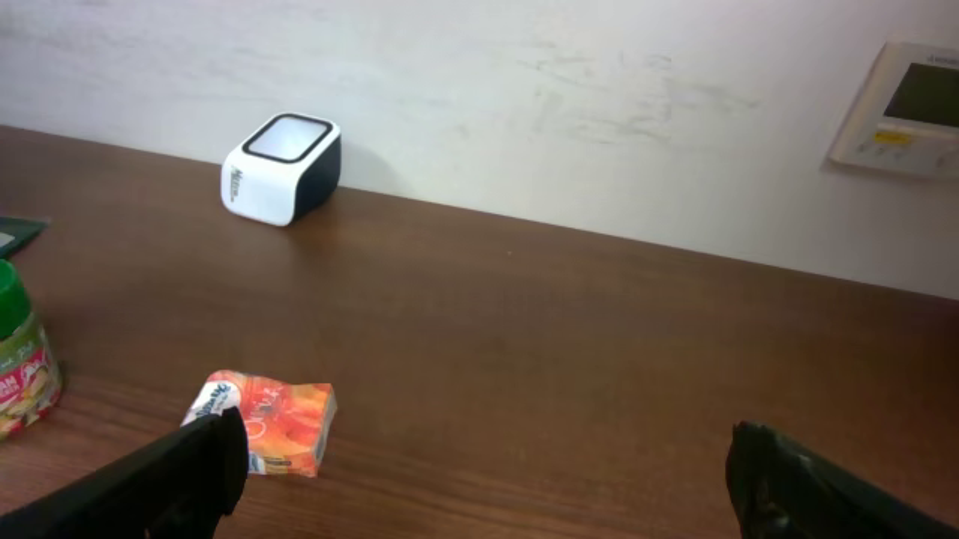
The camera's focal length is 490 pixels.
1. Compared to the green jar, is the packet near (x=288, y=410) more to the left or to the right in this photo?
right
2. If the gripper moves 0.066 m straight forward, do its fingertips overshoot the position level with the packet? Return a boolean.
false
